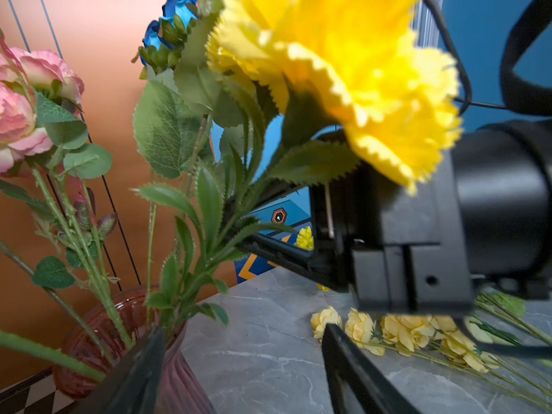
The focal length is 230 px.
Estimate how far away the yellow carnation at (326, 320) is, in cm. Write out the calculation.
Actual size: about 4.7 cm
Opposite edges: (314, 329), (337, 313)
Apparent size = sqrt((337 - 314)^2 + (329 - 313)^2) = 28 px
Depth = focal length * actual size / apparent size = 230 * 4.7 / 28 = 38.6 cm
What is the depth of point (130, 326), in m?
0.22
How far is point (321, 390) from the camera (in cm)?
32.5
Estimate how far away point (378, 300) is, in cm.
7.1
